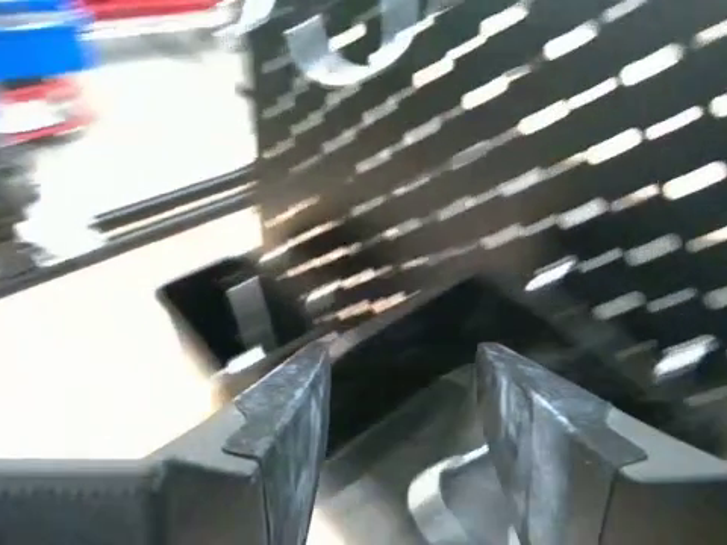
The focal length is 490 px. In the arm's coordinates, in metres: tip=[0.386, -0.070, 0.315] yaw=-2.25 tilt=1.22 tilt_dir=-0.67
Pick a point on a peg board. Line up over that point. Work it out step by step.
Peg board: at (599, 167)
Where the gripper would land: below the picture
Error right in the picture ≈ 0.071 m
Error up in the picture ≈ 0.079 m
Picture right, in the arm's axes = (cos(yaw), sin(yaw)) = (cos(-2.25), sin(-2.25)) = (-0.628, -0.778)
Picture up, in the arm's axes = (-sin(yaw), cos(yaw)) = (0.778, -0.628)
Move = error right · picture right + error up · picture up = 0.071 · (-0.628, -0.778) + 0.079 · (0.778, -0.628) = (0.017, -0.105) m
New position = tip + move = (0.386, -0.070) + (0.017, -0.105) = (0.403, -0.175) m
Length of the move = √(0.017² + (-0.105)²) = 0.106 m
Already lined up (within 0.02 m)? 0.106 ≥ 0.02, so no
